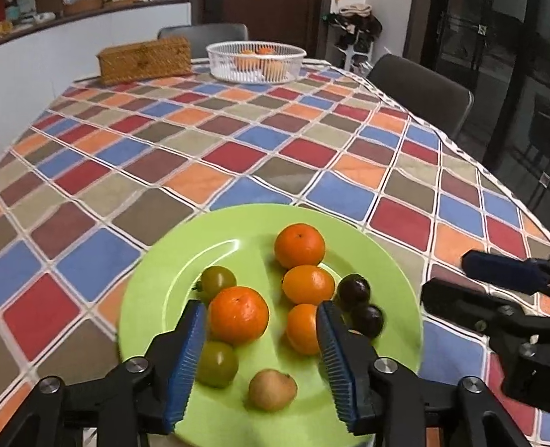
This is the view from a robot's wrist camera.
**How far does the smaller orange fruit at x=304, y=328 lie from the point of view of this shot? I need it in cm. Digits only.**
18

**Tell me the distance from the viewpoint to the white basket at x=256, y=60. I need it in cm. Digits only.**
66

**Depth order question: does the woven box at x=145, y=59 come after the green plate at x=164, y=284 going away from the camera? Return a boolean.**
True

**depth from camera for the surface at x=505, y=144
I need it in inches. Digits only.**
44

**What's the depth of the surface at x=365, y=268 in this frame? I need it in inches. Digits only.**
10

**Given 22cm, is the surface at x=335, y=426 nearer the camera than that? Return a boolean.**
True

